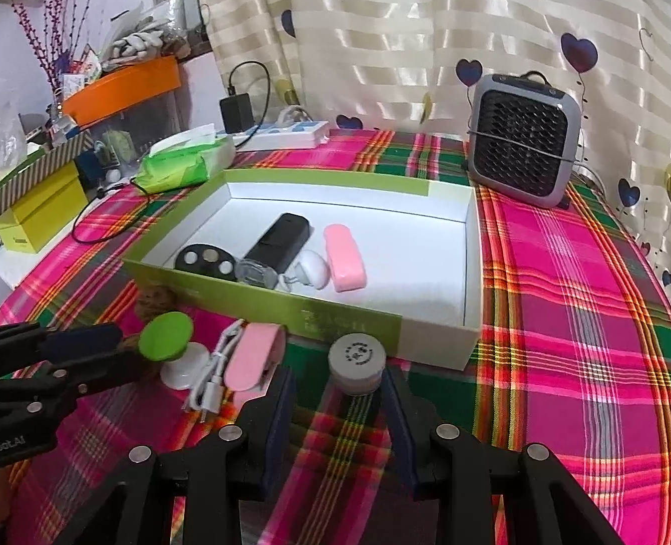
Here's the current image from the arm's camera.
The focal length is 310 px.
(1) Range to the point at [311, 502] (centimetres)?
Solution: About 10.4 cm
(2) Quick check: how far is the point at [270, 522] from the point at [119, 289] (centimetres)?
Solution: About 22.5 cm
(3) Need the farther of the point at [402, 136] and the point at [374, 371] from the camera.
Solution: The point at [402, 136]
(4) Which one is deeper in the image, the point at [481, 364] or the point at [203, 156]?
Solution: The point at [203, 156]
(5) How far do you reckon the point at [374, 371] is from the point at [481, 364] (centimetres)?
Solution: About 6.4 cm
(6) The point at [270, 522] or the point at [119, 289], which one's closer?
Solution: The point at [270, 522]
